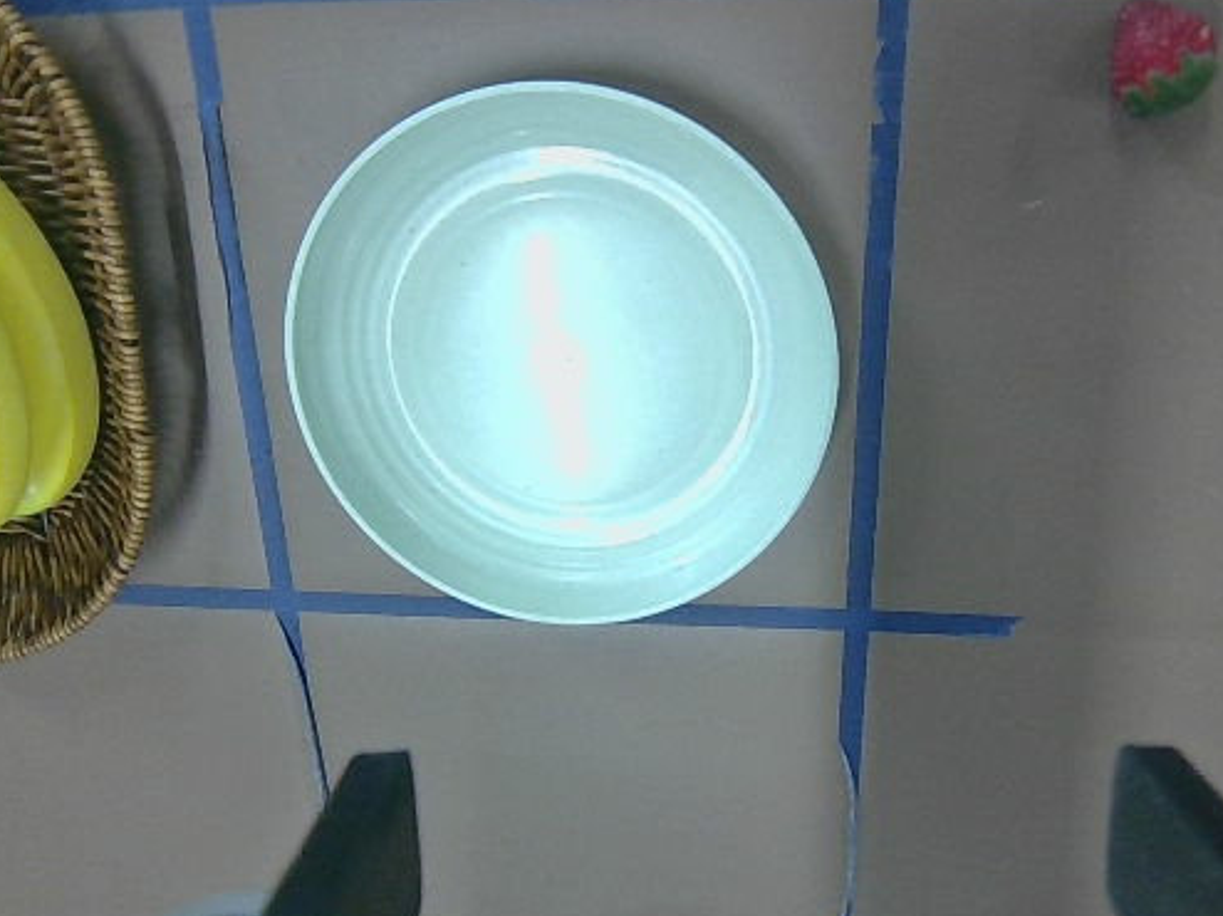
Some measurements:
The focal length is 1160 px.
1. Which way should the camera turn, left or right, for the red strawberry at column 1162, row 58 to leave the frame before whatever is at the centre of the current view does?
left
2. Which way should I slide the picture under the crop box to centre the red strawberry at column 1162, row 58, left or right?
left
